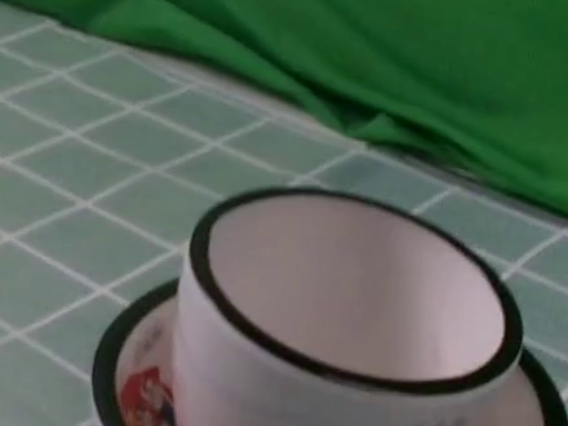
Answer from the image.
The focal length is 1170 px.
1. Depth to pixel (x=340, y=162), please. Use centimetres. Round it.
about 49 centimeters
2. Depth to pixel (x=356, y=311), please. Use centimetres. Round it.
about 28 centimeters
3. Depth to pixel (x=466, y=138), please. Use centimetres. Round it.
about 49 centimeters
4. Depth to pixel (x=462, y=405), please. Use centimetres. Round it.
about 24 centimeters
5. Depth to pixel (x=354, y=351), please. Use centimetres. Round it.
about 29 centimeters
